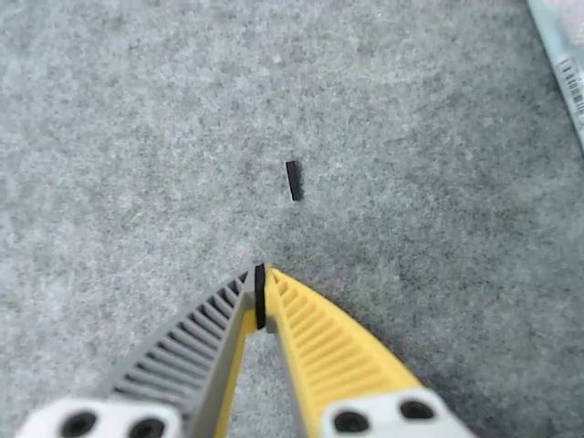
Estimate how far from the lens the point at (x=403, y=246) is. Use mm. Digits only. 133
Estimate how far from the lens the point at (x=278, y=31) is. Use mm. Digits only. 141
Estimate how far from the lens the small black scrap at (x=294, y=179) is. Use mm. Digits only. 136
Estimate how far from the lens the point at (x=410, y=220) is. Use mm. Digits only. 133
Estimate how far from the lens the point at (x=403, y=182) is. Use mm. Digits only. 134
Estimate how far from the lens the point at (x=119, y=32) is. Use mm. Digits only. 148
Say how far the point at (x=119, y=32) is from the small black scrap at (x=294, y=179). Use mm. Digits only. 82
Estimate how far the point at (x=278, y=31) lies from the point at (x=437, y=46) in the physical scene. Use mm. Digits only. 52
